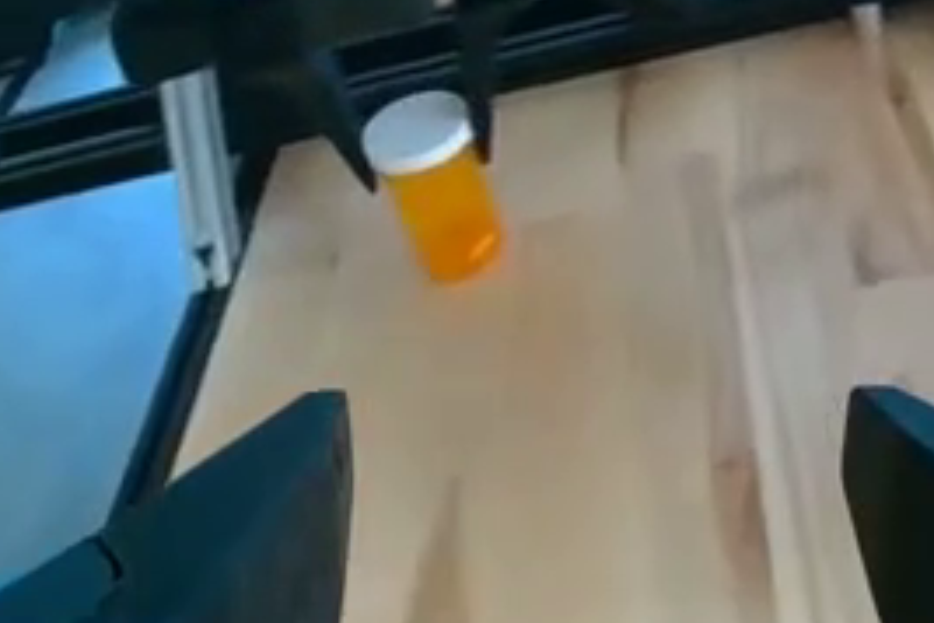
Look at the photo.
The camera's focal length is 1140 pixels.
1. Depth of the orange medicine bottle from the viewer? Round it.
It's about 44 cm away.
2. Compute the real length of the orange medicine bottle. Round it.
I'd say 8 cm.
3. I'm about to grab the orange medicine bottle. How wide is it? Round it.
4 cm wide.
